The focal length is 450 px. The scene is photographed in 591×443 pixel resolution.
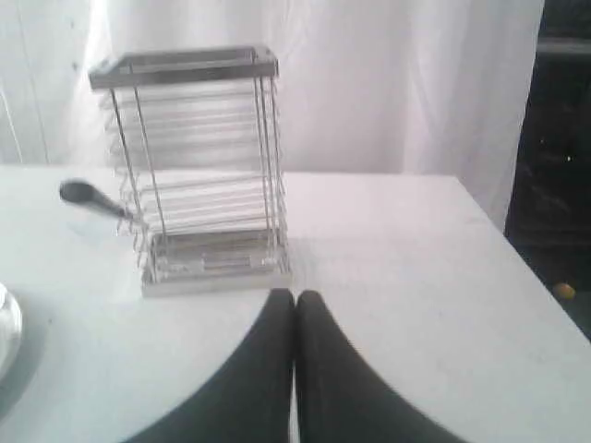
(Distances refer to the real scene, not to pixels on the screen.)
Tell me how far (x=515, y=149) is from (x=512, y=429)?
1.779 ft

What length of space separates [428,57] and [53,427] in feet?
2.117

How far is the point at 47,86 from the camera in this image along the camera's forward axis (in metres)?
0.764

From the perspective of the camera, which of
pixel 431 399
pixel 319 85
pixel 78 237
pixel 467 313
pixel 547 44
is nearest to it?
pixel 431 399

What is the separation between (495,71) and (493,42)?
42mm

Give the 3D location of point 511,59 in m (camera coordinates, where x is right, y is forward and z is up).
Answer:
(0.321, 0.681, 0.216)

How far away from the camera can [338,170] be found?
78.3cm

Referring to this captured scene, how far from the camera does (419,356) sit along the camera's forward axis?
36.2cm

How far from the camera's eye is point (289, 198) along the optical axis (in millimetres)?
637

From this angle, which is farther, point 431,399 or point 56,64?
point 56,64

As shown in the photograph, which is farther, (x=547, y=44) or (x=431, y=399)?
(x=547, y=44)

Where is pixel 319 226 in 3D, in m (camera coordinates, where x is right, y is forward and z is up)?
(0.030, 0.560, -0.027)

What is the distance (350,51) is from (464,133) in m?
0.227

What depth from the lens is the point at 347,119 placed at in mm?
746

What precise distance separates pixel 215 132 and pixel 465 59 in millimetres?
425

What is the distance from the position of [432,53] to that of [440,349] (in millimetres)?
476

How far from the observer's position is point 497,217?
2.605 ft

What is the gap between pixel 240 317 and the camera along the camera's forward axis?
0.418 meters

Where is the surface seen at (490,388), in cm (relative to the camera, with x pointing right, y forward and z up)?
(14.3, 33.5, -13.4)

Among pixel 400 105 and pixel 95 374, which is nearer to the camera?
pixel 95 374

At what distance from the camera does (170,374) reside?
1.177ft

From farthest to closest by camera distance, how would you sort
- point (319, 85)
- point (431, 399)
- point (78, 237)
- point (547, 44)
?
1. point (547, 44)
2. point (319, 85)
3. point (78, 237)
4. point (431, 399)

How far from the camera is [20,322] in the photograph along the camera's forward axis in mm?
413
